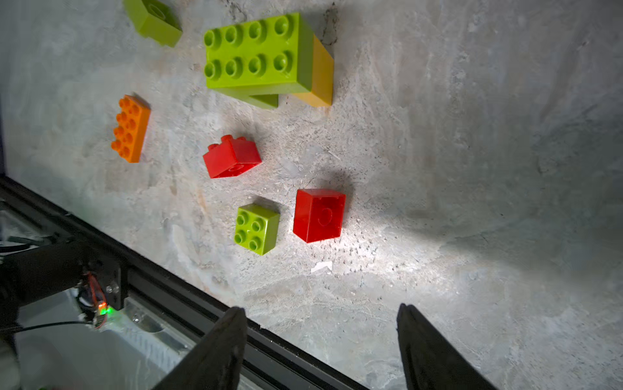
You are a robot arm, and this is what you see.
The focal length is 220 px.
Taken left-right from the claw, the small lime green brick at <257, 227> is located 5.1 centimeters to the left.
The approach-axis offset between the TCP and the small lime green brick at <257, 227> is 8.7 centimeters.
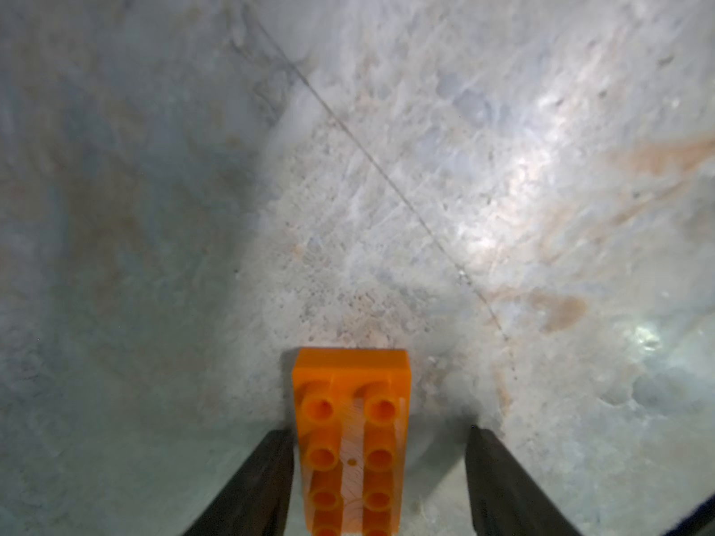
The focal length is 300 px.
Taken left-right from the claw, the long orange brick at <351, 441> is located 0.7 centimeters to the left.
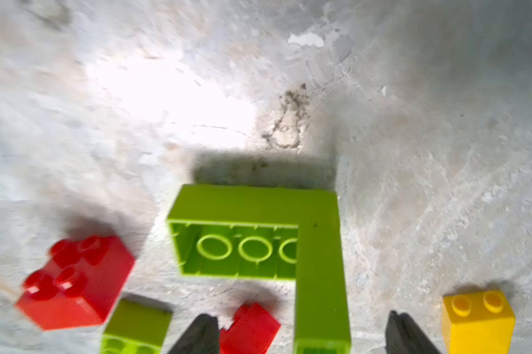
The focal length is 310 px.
Taken left-right from the claw, the lime L-piece at <318, 262> is located 0.6 centimeters to the right.
